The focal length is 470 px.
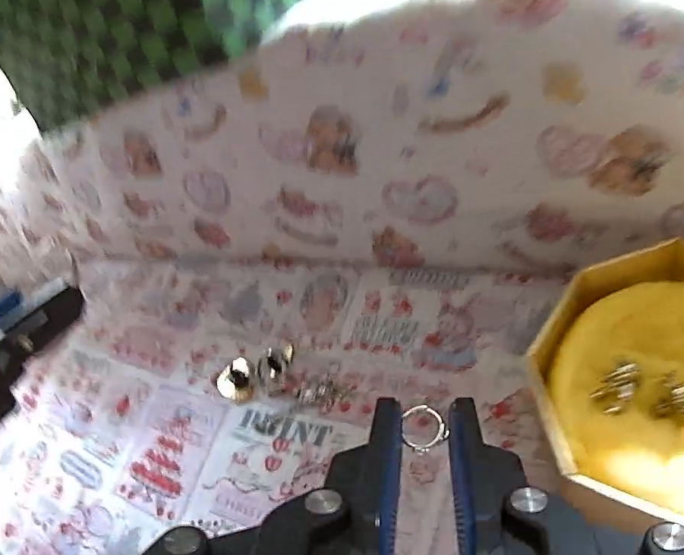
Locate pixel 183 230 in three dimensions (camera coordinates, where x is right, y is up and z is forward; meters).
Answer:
(-0.110, 0.032, 0.308)

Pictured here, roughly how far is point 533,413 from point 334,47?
0.561ft

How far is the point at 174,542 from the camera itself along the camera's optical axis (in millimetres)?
68

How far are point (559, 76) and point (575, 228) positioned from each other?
0.078 meters

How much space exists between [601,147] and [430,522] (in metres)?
0.162

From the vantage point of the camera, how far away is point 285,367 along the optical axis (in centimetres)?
23.6

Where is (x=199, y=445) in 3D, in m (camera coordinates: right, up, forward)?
(-0.076, -0.085, 0.222)

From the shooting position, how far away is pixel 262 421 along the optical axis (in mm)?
221

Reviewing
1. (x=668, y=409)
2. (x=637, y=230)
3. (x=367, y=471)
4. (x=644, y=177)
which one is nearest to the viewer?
(x=367, y=471)

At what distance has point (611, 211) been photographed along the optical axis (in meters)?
0.177

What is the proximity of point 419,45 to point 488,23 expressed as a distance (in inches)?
1.10

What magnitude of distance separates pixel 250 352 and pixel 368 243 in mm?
89

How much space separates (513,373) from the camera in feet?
0.634

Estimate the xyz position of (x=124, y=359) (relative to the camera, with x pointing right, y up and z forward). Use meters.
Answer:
(-0.147, -0.052, 0.283)

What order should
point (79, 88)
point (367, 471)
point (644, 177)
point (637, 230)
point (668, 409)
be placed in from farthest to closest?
point (79, 88), point (637, 230), point (644, 177), point (668, 409), point (367, 471)

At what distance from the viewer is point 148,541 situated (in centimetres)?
19.1

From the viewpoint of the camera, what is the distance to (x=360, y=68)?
0.173 metres

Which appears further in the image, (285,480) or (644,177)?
(285,480)

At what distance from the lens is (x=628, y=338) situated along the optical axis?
0.159m

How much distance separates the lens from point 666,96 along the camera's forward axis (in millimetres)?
123

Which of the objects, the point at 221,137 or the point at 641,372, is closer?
the point at 641,372

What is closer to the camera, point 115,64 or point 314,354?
point 115,64

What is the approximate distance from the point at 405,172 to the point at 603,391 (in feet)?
0.413
